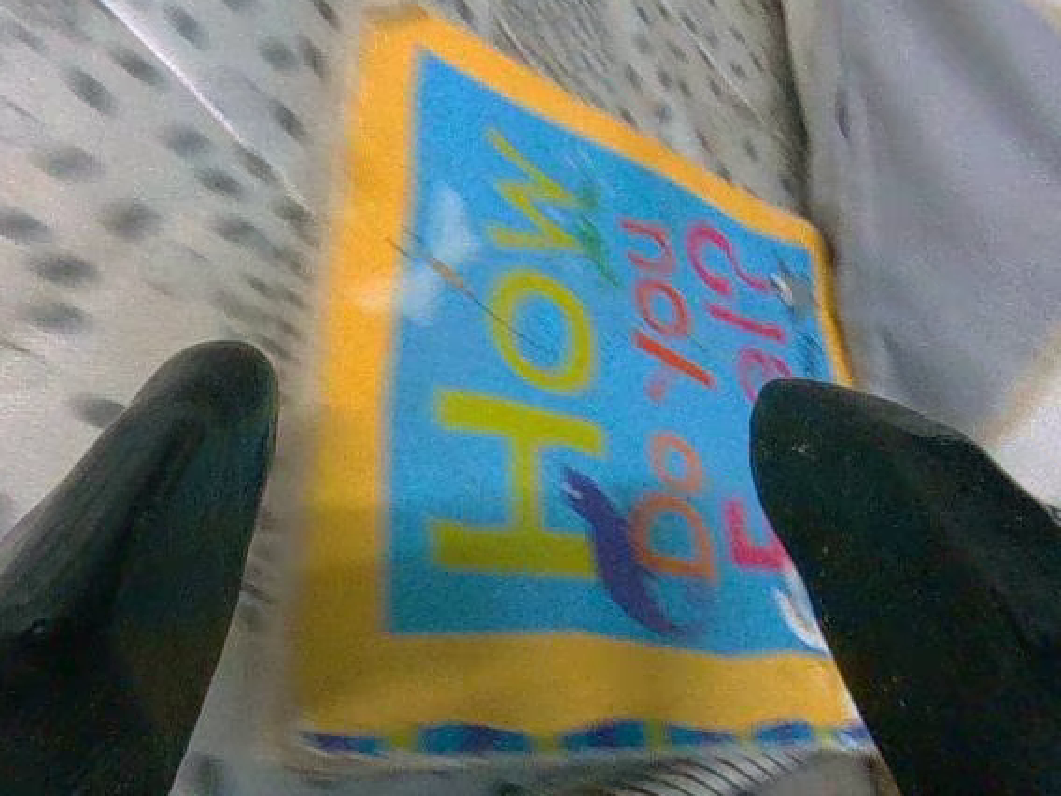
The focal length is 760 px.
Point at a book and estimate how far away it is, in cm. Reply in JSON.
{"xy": [594, 462], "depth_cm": 15.6}
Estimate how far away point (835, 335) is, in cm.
23.5
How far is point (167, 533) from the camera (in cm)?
6.9
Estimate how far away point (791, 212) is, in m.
0.24
